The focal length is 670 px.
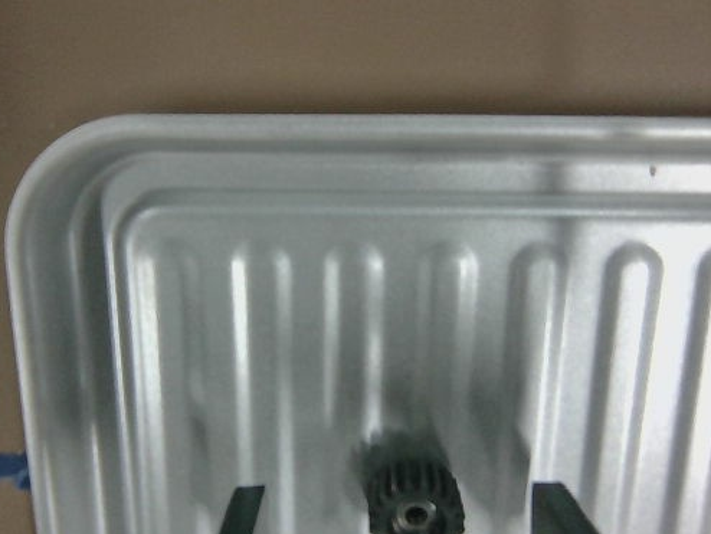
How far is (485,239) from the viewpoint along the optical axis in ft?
0.470

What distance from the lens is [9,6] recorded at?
13.4 cm

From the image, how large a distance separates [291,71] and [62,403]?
0.090m

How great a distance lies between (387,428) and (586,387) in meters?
0.046

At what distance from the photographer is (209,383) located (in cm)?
15.2

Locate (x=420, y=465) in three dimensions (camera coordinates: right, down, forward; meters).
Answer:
(0.015, 0.045, 0.151)

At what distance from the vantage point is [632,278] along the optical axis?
14.5 centimetres

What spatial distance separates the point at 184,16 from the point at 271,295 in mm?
60

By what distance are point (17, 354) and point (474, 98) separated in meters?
0.113

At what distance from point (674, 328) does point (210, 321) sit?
0.337 feet

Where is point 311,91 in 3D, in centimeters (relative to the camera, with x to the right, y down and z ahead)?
(-0.9, -3.6, 13.8)

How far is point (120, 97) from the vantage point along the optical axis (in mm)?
138

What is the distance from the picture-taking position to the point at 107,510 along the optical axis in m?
0.159

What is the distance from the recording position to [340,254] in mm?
144

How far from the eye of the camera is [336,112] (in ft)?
0.455

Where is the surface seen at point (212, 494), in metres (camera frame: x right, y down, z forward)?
(-0.034, 0.054, 0.158)

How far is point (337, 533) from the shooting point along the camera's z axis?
16.0 cm
